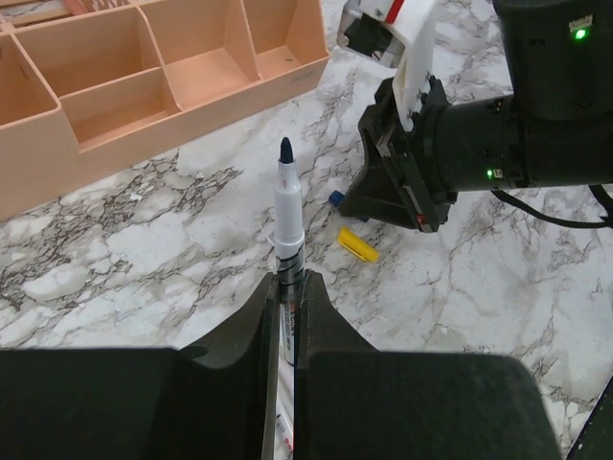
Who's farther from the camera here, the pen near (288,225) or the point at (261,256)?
The point at (261,256).
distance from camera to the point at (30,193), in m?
0.261 meters.
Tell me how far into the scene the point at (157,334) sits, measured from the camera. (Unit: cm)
26.9 centimeters.
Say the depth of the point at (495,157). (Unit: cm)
21.3 centimeters.
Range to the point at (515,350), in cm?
35.4 centimeters.
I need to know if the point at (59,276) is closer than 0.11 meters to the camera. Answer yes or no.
No.
